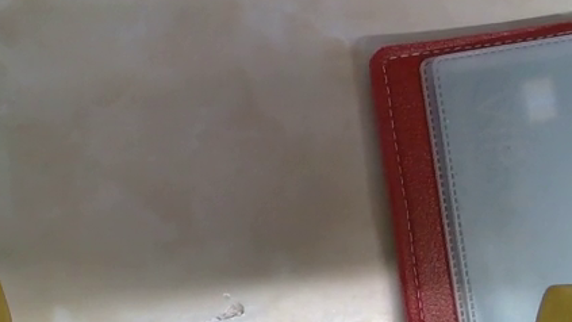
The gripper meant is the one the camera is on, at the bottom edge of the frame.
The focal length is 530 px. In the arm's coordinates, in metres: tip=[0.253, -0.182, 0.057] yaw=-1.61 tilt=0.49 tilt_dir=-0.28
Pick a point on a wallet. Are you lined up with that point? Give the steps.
Wallet: pixel (545, 149)
Going straight down, the gripper lands at: (249, 248)
Error right in the image: about 0.081 m
Error up in the image: about 0.026 m
Image right, in the arm's axes = (cos(yaw), sin(yaw)) = (cos(-1.61), sin(-1.61)) = (-0.039, -0.999)
Image up, in the arm's axes = (-sin(yaw), cos(yaw)) = (0.999, -0.039)
Move = error right * image right + error up * image up = 0.081 * (-0.039, -0.999) + 0.026 * (0.999, -0.039) = (0.023, -0.082) m
New position = tip + move = (0.253, -0.182) + (0.023, -0.082) = (0.276, -0.264) m
Length of the move = sqrt(0.023^2 + (-0.082)^2) = 0.085 m
Lined up (within 0.02 m)? 0.085 >= 0.02, so no
